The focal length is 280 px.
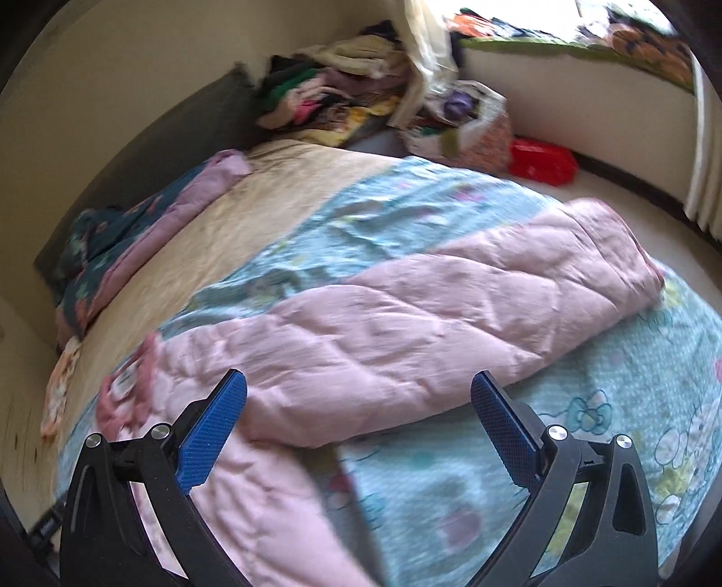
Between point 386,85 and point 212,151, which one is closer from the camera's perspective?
point 386,85

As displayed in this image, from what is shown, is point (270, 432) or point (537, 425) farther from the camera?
point (270, 432)

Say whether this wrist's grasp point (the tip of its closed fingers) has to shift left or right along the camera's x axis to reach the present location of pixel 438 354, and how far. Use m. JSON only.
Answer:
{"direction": "right", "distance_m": 0.057}

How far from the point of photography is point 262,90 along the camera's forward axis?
1.272 meters

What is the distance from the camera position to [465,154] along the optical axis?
105.9 cm

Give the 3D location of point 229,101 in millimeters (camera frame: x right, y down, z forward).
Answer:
(-839, -1261, 1313)

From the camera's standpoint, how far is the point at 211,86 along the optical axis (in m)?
1.258

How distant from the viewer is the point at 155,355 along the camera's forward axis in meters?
0.348

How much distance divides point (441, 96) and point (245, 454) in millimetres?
1509

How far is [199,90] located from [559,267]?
2.194m

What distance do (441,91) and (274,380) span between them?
1.489 meters

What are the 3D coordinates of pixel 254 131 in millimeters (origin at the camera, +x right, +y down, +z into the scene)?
(-679, -1077, 1480)

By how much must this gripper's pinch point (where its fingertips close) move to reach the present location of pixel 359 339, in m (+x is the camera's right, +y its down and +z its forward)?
(-0.001, -0.001, 0.097)

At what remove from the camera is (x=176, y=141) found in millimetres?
1275

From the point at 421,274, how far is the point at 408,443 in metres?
0.152

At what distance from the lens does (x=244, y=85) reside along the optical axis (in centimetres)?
130.6

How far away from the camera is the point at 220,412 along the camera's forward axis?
89mm

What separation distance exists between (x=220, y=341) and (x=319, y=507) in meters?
0.228

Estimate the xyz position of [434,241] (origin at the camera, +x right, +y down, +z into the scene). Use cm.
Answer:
(9.1, -6.7, 32.2)

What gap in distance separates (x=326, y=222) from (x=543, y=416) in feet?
1.350

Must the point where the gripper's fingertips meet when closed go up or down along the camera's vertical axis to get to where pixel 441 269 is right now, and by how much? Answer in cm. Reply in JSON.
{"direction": "up", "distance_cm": 6.2}

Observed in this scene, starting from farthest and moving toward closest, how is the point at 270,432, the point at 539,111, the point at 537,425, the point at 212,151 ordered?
the point at 212,151 → the point at 539,111 → the point at 270,432 → the point at 537,425

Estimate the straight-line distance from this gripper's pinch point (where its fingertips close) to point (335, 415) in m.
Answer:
0.073

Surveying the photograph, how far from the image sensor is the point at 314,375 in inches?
8.20

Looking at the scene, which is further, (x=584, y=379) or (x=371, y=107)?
(x=371, y=107)

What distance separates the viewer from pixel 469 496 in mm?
135

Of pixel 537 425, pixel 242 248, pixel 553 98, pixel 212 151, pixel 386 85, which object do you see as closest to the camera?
pixel 537 425
